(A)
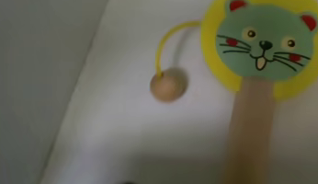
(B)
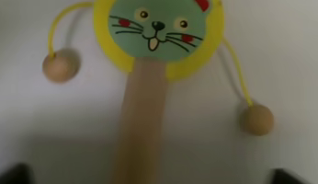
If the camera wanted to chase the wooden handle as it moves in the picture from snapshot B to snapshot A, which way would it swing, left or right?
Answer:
right
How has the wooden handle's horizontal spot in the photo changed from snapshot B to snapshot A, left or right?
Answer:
right
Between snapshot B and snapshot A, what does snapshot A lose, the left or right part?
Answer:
right
